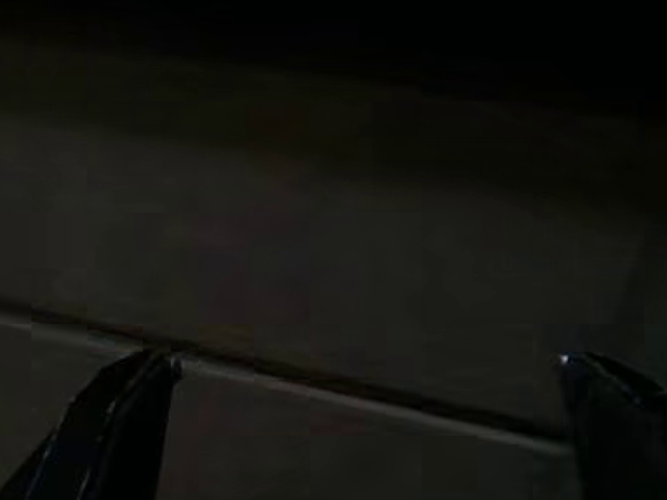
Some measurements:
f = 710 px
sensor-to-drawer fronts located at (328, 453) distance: 0.356 meters
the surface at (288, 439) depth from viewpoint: 0.357 meters
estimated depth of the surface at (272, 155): 0.262 meters
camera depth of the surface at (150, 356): 0.101 meters
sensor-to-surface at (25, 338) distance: 0.364 meters
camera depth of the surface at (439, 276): 0.276 meters
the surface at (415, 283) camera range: 0.280 meters
